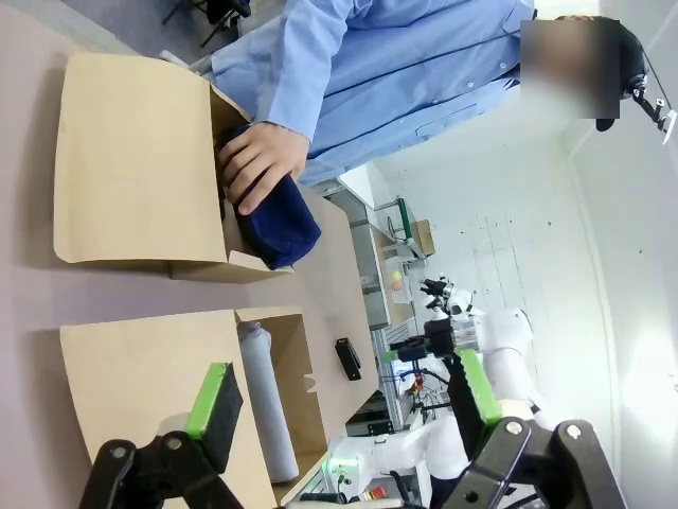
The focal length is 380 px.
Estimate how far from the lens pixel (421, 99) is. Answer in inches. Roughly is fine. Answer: 27 in
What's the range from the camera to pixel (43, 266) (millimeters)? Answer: 266 mm
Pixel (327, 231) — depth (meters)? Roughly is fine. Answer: 1.05 m
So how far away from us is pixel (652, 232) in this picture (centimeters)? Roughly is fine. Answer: 232 cm
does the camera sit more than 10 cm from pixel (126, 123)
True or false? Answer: true
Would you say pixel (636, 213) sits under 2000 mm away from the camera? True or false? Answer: false
